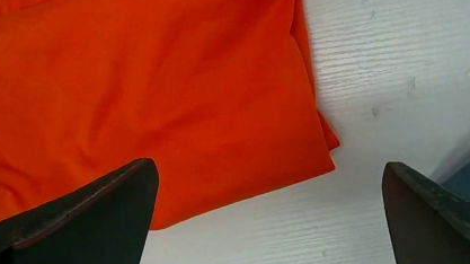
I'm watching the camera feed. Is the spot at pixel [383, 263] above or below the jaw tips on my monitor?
Below
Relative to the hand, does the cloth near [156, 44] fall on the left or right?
Left
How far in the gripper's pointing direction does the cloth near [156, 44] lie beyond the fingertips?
5.2 inches
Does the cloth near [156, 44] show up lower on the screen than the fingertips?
No
